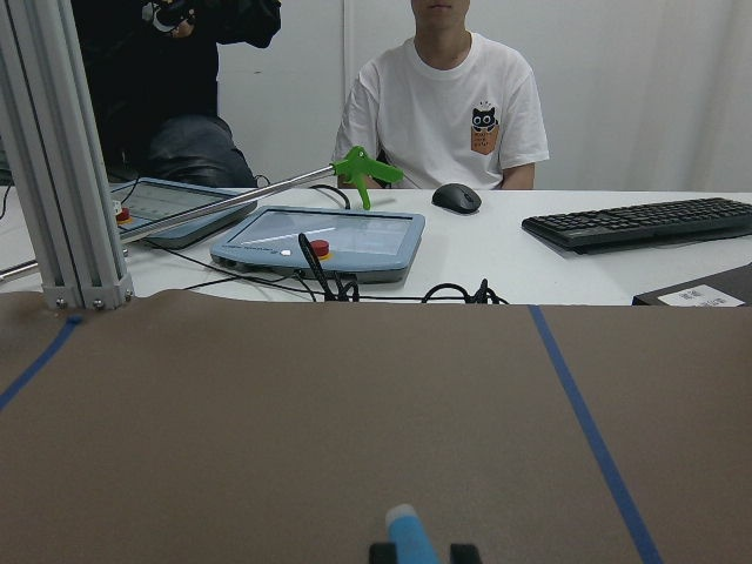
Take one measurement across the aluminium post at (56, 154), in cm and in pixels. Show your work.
Real span: about 6.8 cm
Edges: (10, 165), (99, 145)
Span in pixels = sqrt((99 - 10)^2 + (165 - 145)^2) = 91 px
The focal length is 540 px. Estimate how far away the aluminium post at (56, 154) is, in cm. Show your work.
Depth = focal length * real span / span in pixels = 540 * 6.8 / 91 = 40.4 cm
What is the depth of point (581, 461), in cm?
33.1
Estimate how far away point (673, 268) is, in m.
0.825
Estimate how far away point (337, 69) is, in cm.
220.9
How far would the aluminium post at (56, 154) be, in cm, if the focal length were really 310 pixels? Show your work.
Depth = focal length * real span / span in pixels = 310 * 6.8 / 91 = 23.2 cm
